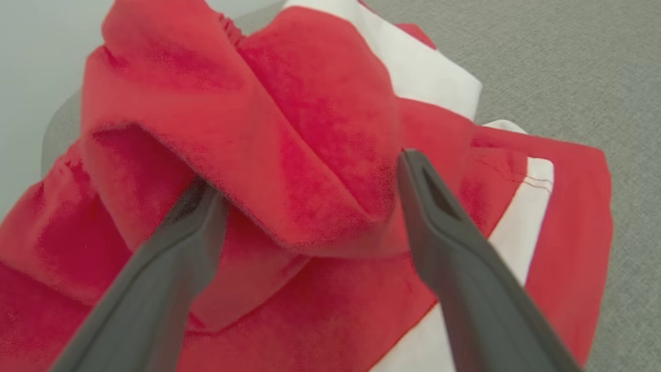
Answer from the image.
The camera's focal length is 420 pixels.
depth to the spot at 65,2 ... 55cm
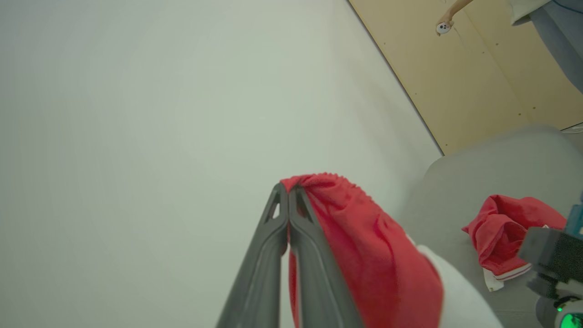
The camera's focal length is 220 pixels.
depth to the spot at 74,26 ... 65cm
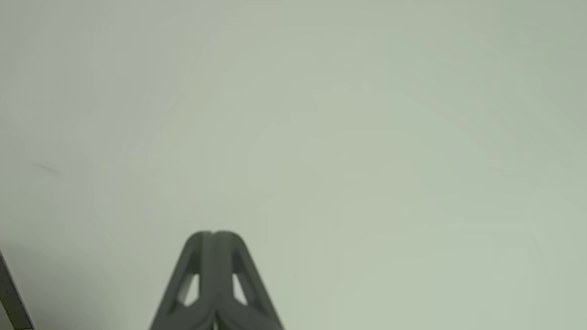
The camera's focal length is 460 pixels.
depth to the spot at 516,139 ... 49cm
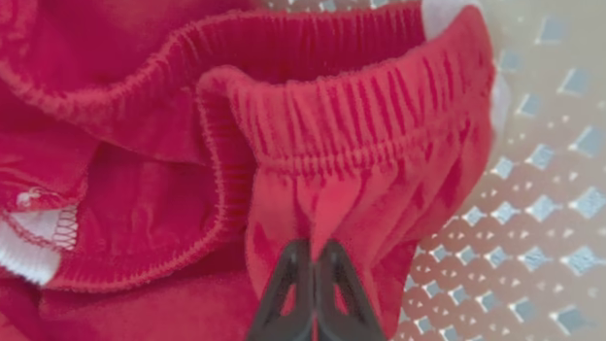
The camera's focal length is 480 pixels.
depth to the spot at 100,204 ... 16cm
